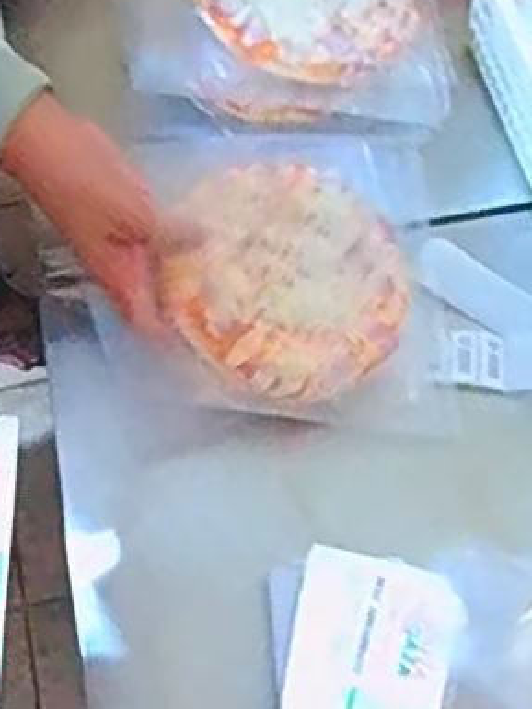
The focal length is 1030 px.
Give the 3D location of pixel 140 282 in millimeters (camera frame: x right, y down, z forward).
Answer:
(-71, -41, 571)

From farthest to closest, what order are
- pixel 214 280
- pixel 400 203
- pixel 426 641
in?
pixel 400 203 > pixel 214 280 > pixel 426 641

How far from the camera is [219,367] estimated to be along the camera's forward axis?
581mm

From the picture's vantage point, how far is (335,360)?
594 mm

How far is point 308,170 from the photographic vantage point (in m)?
0.650

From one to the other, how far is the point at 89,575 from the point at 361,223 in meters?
0.264

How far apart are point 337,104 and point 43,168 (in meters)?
0.221

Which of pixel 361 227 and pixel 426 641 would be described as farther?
pixel 361 227

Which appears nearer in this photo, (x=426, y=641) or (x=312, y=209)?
(x=426, y=641)

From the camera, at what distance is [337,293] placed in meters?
0.607

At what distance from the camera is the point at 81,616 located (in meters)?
0.581

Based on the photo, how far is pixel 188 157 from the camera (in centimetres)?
63.5

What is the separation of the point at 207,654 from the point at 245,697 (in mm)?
32

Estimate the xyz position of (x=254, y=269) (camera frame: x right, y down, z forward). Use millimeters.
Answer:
(-7, -50, 596)

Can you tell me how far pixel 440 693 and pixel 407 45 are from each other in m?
0.393

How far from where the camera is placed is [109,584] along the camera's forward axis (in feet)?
1.941

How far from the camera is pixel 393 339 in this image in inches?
23.88

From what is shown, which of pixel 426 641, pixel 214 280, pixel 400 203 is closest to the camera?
pixel 426 641

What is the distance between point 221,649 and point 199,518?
7.3cm

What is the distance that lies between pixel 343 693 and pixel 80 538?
0.578 ft

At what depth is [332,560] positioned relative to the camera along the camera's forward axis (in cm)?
54.1

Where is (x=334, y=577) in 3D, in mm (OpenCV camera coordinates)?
(34, 113, 537)
